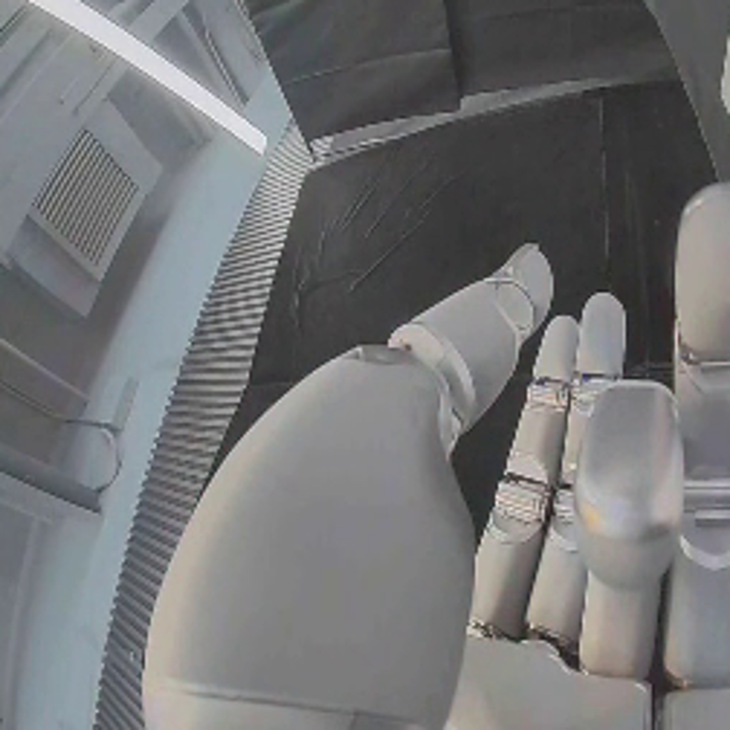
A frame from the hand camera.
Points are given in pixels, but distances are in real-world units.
<question>What is the distance between the point at (x=114, y=528) and the point at (x=320, y=65), measured point to point? A rough figure will do. Reply in plain English.</question>
<answer>Just about 6 ft.</answer>
<question>I need to know: is the point at (x=320, y=65) nearer the camera than the point at (x=114, y=340) is? (Y/N)</question>
<answer>Y</answer>
<question>Depth-wise, how much farther is the point at (x=241, y=247) than the point at (x=583, y=120)? A rough figure will do. Reply in plain English.</question>
<answer>The point at (x=241, y=247) sits 2 ft further back.</answer>
<question>Out of the point at (x=117, y=296) and the point at (x=502, y=204), which is closer in? Reply in plain English.</question>
<answer>Closer: the point at (x=502, y=204)</answer>
